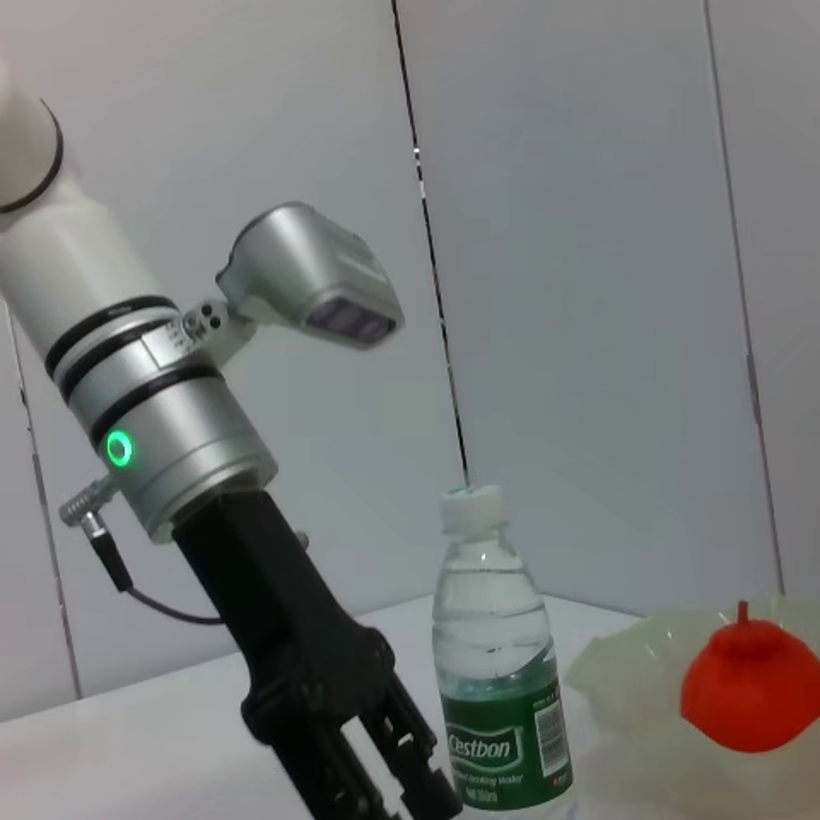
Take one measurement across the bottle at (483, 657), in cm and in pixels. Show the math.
Actual size ≈ 5.8 cm
Opposite edges: (435, 665), (552, 648)
Size in pixels = √((552 - 435)² + (665 - 648)²) = 118 px
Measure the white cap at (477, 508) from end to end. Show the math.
Actual size ≈ 3.2 cm
Opposite edges: (441, 515), (505, 504)
Size in pixels = √((505 - 441)² + (515 - 504)²) = 65 px
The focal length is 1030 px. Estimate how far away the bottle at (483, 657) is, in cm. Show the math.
Depth = focal length · actual size / size in pixels = 1030 · 5.8 / 118 = 50.6 cm
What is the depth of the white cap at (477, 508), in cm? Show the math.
Depth = focal length · actual size / size in pixels = 1030 · 3.2 / 65 = 50.7 cm
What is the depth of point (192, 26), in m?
0.944
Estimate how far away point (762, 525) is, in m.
0.741
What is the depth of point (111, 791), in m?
0.677
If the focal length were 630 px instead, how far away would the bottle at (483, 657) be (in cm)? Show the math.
Depth = focal length · actual size / size in pixels = 630 · 5.8 / 118 = 31.0 cm
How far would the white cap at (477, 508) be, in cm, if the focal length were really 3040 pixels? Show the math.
Depth = focal length · actual size / size in pixels = 3040 · 3.2 / 65 = 149.7 cm
